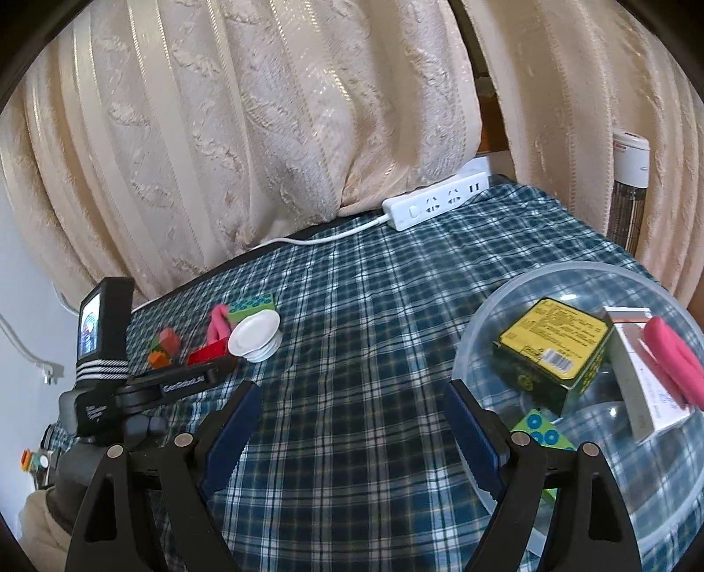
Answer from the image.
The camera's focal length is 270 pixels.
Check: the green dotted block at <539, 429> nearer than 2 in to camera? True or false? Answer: False
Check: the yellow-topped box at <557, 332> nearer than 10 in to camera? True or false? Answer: True
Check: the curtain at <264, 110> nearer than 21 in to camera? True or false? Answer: True
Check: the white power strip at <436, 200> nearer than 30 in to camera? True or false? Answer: True
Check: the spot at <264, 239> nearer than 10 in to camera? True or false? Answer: False
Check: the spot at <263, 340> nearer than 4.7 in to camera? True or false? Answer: False
